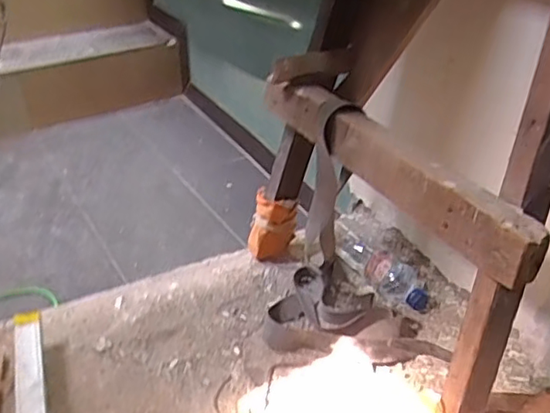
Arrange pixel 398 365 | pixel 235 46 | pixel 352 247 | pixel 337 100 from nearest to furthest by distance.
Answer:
pixel 337 100, pixel 398 365, pixel 352 247, pixel 235 46

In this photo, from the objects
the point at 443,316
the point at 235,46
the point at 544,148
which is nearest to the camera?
the point at 544,148

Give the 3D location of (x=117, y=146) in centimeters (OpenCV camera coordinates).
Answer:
(-45.3, -17.2, 170.8)

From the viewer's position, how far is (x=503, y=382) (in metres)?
0.828

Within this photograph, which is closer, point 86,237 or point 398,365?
point 398,365

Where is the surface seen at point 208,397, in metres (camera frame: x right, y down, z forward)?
(-0.091, 0.261, 0.810)

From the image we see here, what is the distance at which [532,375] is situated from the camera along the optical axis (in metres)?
0.835

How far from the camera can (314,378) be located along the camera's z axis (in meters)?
0.833

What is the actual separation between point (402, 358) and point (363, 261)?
0.668 ft

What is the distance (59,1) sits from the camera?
190.8cm

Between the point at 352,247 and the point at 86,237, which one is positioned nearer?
the point at 352,247

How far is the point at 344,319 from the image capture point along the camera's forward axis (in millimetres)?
933

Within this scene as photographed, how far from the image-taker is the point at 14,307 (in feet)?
3.853

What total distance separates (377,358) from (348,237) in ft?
0.892

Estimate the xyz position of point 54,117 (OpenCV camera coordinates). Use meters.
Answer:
(-0.693, -0.280, 1.875)

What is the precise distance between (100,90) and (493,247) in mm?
1582

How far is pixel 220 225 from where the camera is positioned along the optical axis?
1.419 m

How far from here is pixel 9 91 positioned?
5.726ft

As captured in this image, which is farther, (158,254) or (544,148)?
(158,254)

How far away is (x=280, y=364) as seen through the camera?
0.859 meters

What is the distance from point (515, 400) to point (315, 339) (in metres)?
0.279

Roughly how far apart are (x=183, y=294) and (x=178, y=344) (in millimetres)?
107

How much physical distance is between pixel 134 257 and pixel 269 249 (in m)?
0.427
